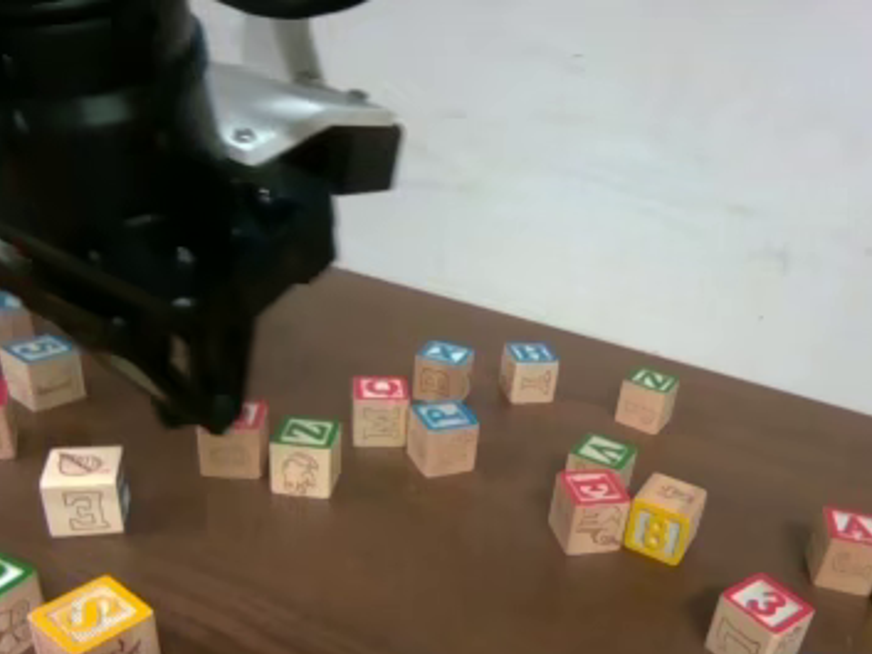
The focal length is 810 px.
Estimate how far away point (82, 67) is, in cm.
16.9
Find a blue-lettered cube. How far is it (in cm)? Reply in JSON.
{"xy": [443, 428], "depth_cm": 43.5}
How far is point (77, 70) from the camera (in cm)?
16.9
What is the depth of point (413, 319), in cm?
63.0
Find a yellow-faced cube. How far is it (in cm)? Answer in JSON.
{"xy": [97, 645], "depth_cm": 27.7}
